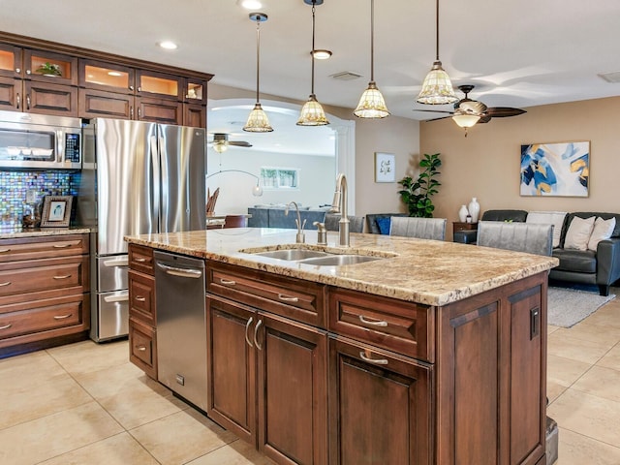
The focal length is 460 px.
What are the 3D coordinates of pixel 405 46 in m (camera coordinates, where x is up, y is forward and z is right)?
(1.59, 3.98, 0.82)

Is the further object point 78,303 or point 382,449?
point 78,303

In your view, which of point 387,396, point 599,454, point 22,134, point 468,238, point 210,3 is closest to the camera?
point 387,396

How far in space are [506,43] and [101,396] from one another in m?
4.03

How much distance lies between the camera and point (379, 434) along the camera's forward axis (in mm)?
1512

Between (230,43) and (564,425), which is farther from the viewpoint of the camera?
(230,43)

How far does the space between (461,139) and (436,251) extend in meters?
5.76

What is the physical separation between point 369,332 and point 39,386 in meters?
2.53

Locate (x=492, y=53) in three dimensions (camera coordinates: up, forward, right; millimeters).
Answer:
(1607, 4180, 1642)

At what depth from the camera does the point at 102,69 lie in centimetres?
414

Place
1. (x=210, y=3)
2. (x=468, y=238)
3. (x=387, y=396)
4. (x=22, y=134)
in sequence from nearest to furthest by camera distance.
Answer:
(x=387, y=396) < (x=210, y=3) < (x=22, y=134) < (x=468, y=238)

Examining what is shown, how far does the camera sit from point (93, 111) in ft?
13.2

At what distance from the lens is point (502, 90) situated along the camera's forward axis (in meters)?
5.70

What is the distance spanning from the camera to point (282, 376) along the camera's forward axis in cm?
188

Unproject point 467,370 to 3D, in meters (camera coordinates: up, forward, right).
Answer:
(-0.44, 1.49, 0.51)

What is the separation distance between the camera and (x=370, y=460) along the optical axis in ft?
5.06

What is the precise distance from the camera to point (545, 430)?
204 centimetres

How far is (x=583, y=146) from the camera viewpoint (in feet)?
20.8

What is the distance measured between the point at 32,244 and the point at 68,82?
4.57 ft

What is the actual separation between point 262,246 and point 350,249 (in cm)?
48

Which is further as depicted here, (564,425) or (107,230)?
(107,230)

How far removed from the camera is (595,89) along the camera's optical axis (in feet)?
18.6

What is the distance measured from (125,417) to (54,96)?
8.89ft
